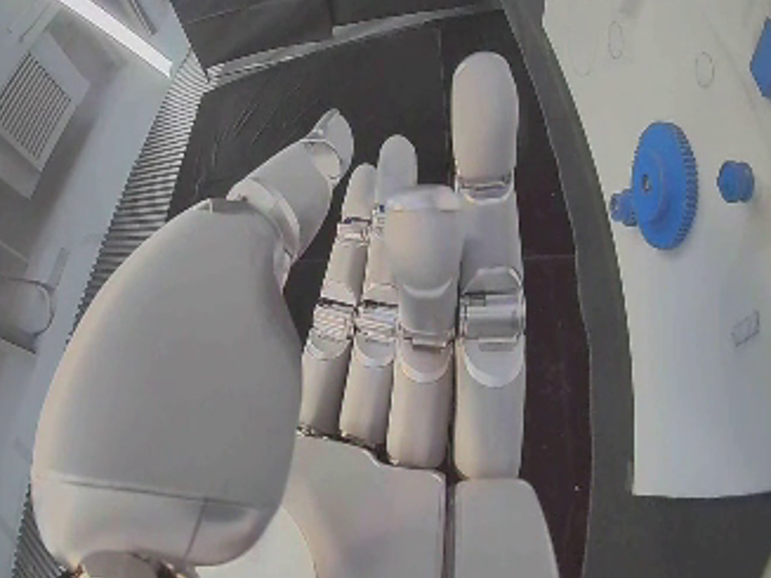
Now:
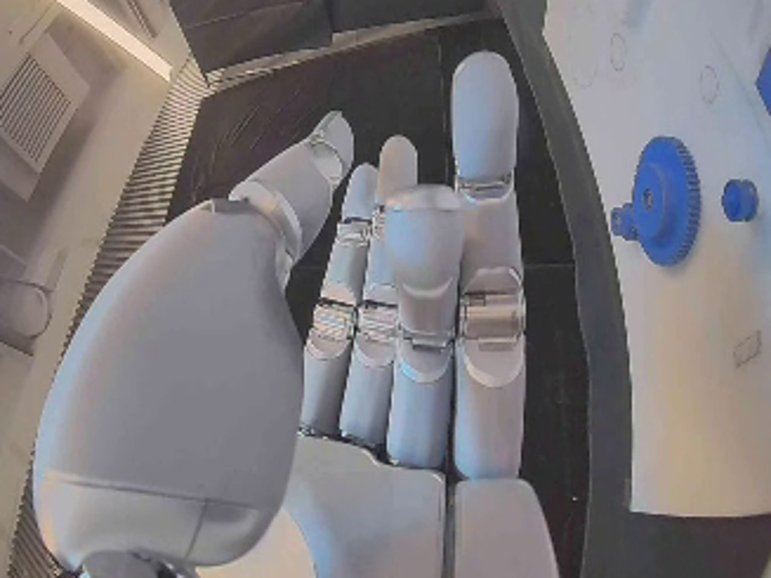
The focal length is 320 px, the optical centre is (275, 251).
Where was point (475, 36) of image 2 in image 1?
[474, 28]
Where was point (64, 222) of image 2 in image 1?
[66, 220]
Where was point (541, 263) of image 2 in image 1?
[541, 253]
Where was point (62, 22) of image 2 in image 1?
[62, 19]
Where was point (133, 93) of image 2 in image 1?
[133, 89]
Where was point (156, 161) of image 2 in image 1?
[158, 157]
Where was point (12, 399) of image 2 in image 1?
[16, 397]
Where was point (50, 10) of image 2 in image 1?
[50, 8]
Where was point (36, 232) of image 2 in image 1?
[38, 230]
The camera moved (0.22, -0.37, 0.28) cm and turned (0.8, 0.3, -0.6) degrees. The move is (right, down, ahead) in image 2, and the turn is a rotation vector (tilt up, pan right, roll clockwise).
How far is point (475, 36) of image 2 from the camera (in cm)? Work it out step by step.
In image 1: (474, 28)
Lens distortion: too large to triangulate
Estimated depth ≈ 104.0 cm
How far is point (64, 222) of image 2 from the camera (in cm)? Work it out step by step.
In image 1: (66, 220)
Lens distortion: too large to triangulate
Estimated depth ≈ 161.6 cm
